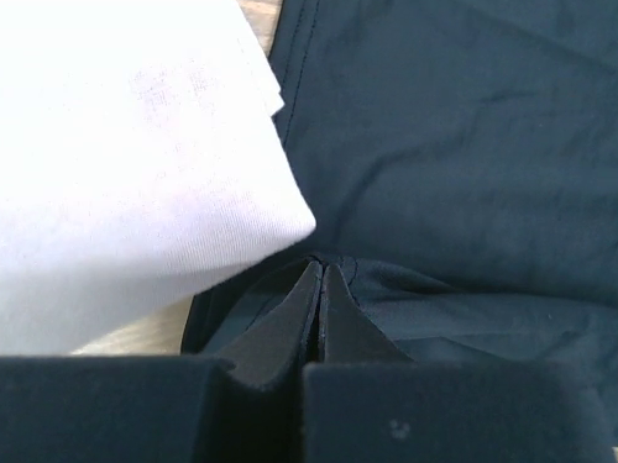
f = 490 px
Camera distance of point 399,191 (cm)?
24.1 cm.
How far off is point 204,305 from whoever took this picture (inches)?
8.7 in.
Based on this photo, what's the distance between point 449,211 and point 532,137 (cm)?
Straight line: 6.5 cm.
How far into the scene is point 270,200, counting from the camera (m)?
Somewhere near 0.140 m.
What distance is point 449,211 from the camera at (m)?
Depth: 0.251 m.
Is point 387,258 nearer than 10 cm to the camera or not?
nope
